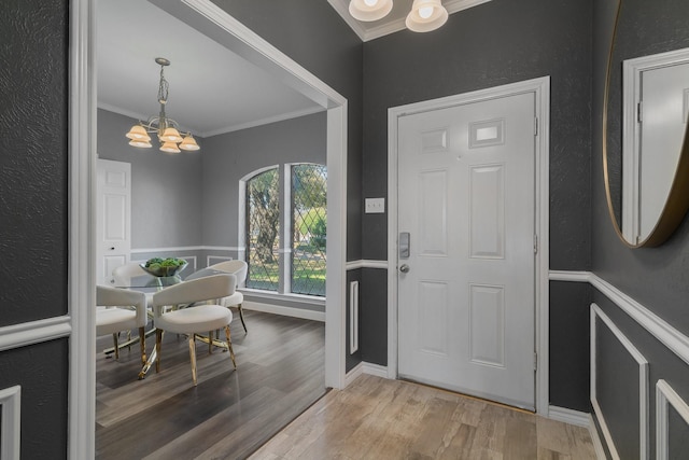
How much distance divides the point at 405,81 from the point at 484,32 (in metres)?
0.60

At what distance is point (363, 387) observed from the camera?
2.33 m

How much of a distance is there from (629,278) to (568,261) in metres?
0.80

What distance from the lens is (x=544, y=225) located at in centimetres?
194

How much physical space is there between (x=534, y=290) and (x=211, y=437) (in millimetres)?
2110

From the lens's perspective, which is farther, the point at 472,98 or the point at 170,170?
the point at 170,170

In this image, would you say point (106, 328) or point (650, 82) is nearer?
point (650, 82)

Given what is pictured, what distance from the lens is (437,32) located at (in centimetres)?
231

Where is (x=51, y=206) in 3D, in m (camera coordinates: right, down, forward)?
(-0.87, -0.07, 0.93)

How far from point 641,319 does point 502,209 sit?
1.18 metres

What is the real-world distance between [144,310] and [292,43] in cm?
232

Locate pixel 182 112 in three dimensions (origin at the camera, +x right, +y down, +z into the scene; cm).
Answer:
(-224, -162, 432)

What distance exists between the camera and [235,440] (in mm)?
1739

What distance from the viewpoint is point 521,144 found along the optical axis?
201cm

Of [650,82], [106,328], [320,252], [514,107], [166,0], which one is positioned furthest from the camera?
[320,252]

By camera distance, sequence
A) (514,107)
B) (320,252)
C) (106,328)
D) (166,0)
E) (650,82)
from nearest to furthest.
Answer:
(650,82) → (166,0) → (514,107) → (106,328) → (320,252)

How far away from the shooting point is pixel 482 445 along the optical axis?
1.70 m

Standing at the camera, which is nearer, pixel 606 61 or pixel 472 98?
pixel 606 61

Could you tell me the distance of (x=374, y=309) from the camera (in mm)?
2520

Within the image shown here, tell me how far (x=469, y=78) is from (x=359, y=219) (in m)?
1.28

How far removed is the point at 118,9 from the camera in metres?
2.23

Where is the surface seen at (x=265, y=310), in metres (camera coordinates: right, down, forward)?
(-1.16, 1.19, 4.60)

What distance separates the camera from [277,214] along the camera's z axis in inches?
184
